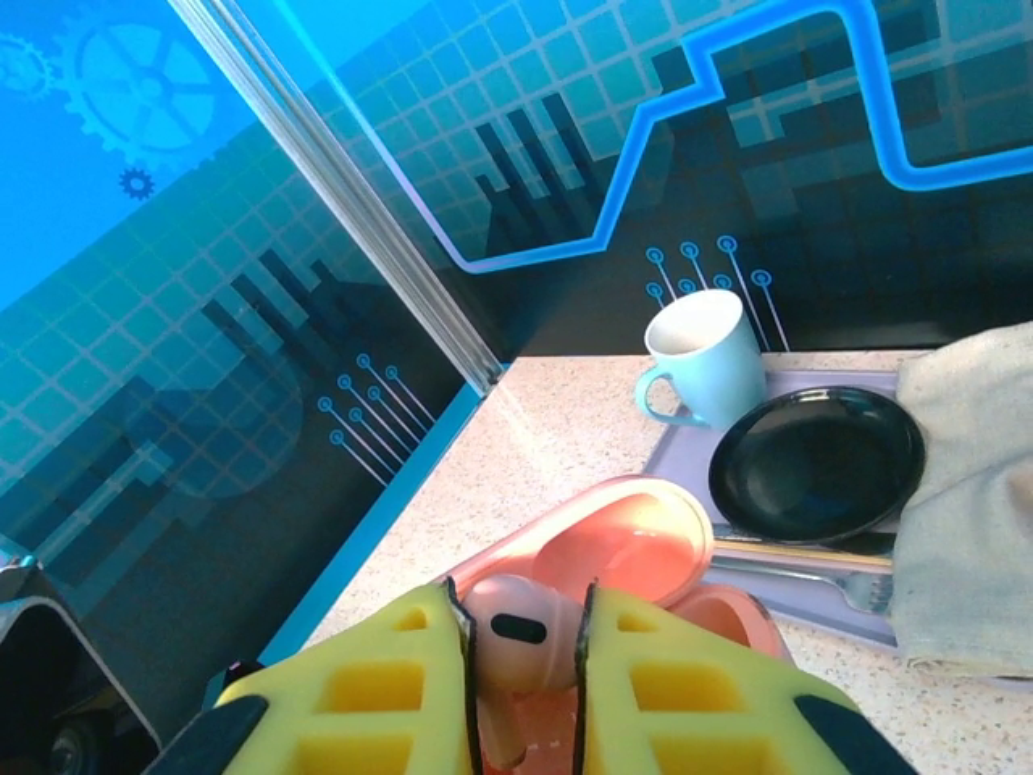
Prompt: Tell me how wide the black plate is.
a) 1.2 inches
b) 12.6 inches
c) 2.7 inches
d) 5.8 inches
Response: d) 5.8 inches

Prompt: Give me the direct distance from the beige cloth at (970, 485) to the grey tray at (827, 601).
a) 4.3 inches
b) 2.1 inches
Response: a) 4.3 inches

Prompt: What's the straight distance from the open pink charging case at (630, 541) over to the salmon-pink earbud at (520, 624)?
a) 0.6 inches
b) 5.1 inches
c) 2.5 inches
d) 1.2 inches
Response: d) 1.2 inches

